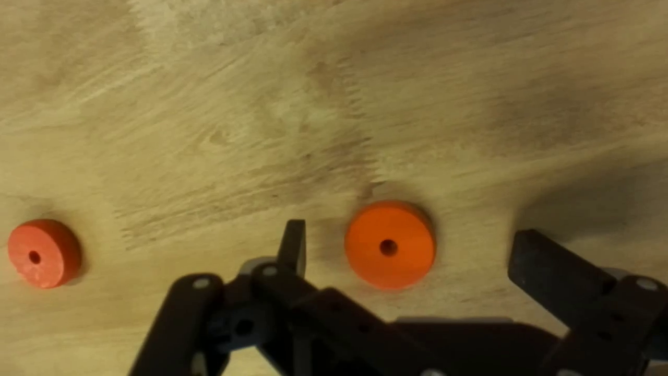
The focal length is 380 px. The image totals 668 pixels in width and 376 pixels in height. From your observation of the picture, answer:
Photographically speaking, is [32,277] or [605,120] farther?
[32,277]

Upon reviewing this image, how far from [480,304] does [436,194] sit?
0.052 m

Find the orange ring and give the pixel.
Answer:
(389, 245)

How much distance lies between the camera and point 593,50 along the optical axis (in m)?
0.132

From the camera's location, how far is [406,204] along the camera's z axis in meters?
0.157

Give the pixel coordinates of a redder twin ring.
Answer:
(42, 253)

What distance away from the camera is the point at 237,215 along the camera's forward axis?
0.178m

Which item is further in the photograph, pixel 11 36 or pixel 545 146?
pixel 11 36

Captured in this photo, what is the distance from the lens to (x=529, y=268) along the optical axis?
0.143m

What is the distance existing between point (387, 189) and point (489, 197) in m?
0.040

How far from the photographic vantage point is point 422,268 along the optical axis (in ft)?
0.508

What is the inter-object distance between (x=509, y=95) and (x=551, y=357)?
97mm

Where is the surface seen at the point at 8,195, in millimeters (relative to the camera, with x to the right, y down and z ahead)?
(-176, 3, 206)

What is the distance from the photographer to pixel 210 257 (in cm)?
18.7

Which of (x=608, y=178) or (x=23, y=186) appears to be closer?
(x=608, y=178)

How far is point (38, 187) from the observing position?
0.200m

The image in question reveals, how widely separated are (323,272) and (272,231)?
0.030 metres

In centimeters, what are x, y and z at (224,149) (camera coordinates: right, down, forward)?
(-5.0, -1.8, 17.2)

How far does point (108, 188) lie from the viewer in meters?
0.191
